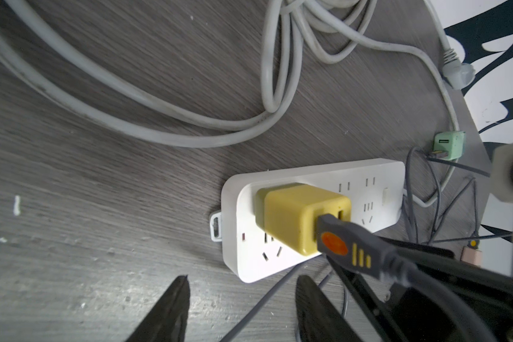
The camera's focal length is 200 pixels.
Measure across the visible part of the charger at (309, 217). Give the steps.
True span ≈ 5.2 cm
Edge pixels: (263, 225), (350, 211)
Span in the image = √((350 − 263)² + (225 − 211)²) = 88 px
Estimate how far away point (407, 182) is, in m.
0.303
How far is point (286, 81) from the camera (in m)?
0.168
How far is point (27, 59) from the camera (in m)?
0.095
